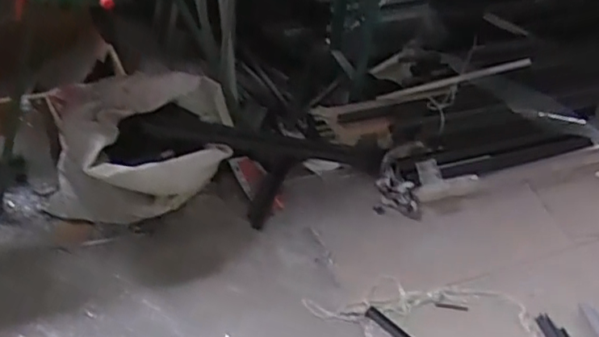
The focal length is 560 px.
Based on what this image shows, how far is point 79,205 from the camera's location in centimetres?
180.8

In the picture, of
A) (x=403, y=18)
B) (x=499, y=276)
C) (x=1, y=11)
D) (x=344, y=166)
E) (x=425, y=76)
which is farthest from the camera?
(x=403, y=18)

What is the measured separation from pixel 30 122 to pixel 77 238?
38.3 cm

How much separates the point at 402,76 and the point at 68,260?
138.0 cm

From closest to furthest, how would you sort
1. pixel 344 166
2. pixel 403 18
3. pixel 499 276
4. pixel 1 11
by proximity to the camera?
pixel 1 11 < pixel 499 276 < pixel 344 166 < pixel 403 18

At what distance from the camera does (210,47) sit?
2.106 meters

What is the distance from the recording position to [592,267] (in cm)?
167.8

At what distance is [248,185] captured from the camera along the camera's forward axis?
1.875 meters

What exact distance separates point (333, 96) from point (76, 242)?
1.030 m

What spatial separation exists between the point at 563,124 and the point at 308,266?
111.4 cm

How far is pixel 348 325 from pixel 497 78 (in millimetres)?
1201

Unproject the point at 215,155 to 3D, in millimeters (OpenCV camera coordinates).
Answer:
(-246, -39, 1642)

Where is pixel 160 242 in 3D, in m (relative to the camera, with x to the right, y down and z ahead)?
(-0.421, 0.223, 1.684)

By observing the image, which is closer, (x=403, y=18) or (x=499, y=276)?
(x=499, y=276)

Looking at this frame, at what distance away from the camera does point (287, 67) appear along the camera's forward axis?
7.400 feet

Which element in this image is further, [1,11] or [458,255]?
[458,255]

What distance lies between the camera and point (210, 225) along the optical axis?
1.718 meters

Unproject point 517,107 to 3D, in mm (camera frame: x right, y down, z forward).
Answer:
(817, -228, 2084)

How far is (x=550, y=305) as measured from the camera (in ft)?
5.175

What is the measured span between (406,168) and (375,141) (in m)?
0.150

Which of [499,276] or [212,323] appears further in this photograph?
[499,276]

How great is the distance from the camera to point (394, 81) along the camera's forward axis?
2250mm

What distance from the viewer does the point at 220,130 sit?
5.838 ft
